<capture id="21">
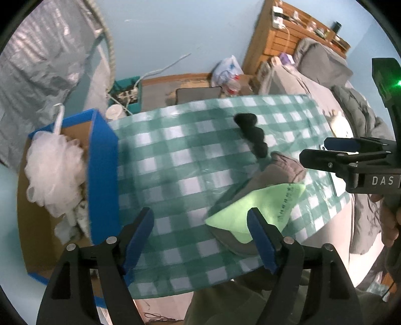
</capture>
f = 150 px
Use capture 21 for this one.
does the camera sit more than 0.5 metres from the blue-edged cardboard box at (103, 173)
No.

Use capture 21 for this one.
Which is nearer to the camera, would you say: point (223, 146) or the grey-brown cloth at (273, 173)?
The grey-brown cloth at (273, 173).

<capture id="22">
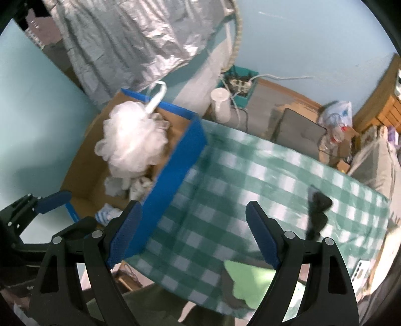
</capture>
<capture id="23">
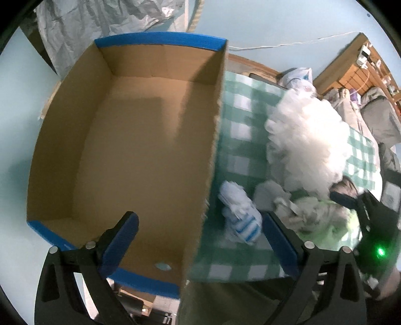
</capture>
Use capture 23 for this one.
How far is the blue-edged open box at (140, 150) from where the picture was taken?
0.227 metres.

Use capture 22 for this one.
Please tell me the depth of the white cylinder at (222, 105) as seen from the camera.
0.919 metres.

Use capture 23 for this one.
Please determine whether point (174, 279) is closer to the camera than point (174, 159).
Yes.

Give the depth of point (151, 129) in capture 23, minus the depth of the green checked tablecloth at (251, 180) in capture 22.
-0.055 metres.

